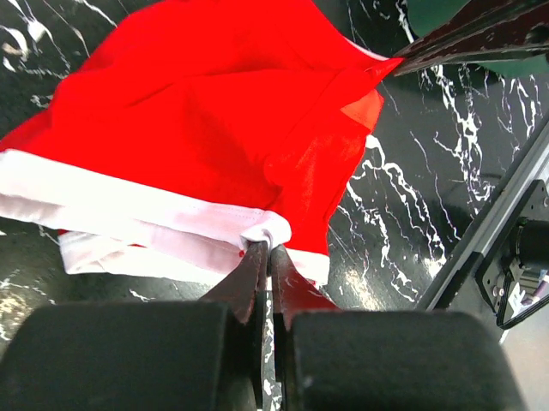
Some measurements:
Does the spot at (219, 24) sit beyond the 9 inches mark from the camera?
no
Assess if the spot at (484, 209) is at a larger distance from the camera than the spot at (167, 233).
yes
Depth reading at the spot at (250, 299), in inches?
3.3 inches.
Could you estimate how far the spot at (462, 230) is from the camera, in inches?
15.3 inches, roughly.
